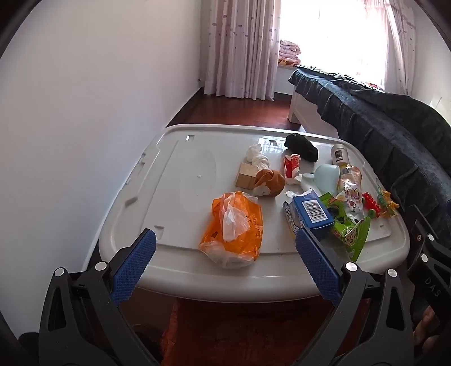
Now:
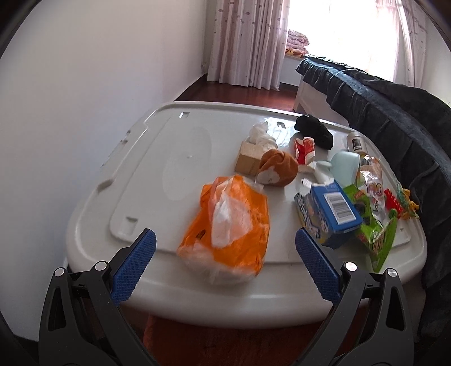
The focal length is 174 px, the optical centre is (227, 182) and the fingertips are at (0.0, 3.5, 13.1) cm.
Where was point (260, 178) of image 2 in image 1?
[256, 192]
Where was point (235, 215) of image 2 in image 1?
[238, 220]
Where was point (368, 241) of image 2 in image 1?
[341, 236]
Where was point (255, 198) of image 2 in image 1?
[252, 207]
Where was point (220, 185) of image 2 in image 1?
[226, 199]
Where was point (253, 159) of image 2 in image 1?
[250, 177]
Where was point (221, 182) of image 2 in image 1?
[226, 197]
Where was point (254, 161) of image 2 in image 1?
[251, 178]
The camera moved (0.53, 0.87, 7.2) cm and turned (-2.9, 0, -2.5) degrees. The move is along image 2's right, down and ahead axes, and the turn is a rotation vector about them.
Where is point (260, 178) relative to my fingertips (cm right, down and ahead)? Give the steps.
Match in image 1: (256, 192)
Lens distortion: small
Without the rotation = (256, 192) rotated by (2.9, 0, 2.5) degrees = (256, 184)
Parallax in y = 184 - 178 = 6 px, too small to triangulate
Estimated depth ≈ 23.0 cm
Right of the camera = (x - centre x) × depth / focal length = (260 - 227) × 23.0 / 174 = 4.4 cm
Down from the camera = (y - centre y) × depth / focal length = (178 - 182) × 23.0 / 174 = -0.5 cm
Offset = (right, down, depth) - fingertips = (4.4, -0.5, 23.0) - (0.0, 3.5, 13.1) = (4.4, -4.0, 9.9) cm
Between the fingers? no
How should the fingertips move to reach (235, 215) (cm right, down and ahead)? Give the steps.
Match in image 1: (238, 220)
Lens distortion: small
Without the rotation = (238, 220) rotated by (2.9, 0, 2.5) degrees = (236, 211)
Parallax in y = 211 - 215 = -4 px, too small to triangulate
Estimated depth ≈ 13.9 cm
Right of the camera = (x - centre x) × depth / focal length = (235 - 227) × 13.9 / 174 = 0.6 cm
Down from the camera = (y - centre y) × depth / focal length = (215 - 182) × 13.9 / 174 = 2.6 cm
Offset = (right, down, depth) - fingertips = (0.6, 2.6, 13.9) - (0.0, 3.5, 13.1) = (0.6, -0.9, 0.8) cm
Between the fingers? maybe
